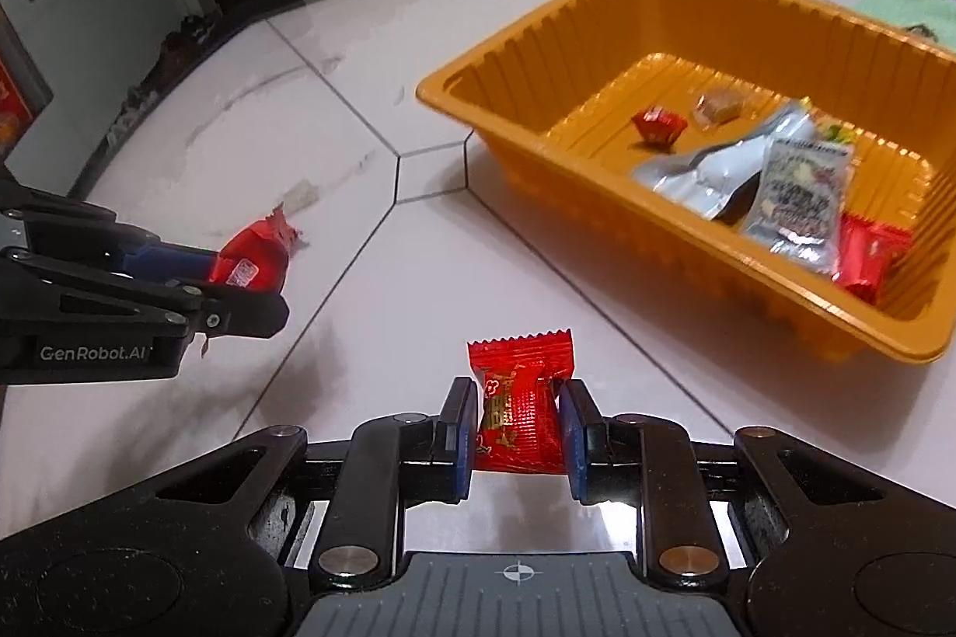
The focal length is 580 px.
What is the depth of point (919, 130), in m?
0.278
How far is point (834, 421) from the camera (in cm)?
20.9
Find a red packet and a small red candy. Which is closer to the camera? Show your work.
Red packet: at (521, 436), depth ≈ 13.5 cm
Small red candy: at (659, 128), depth ≈ 31.6 cm
Depths: 13.5 < 31.6
Closer: red packet
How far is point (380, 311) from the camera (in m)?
0.291
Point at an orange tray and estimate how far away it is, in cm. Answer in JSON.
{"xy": [551, 93], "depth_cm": 34.7}
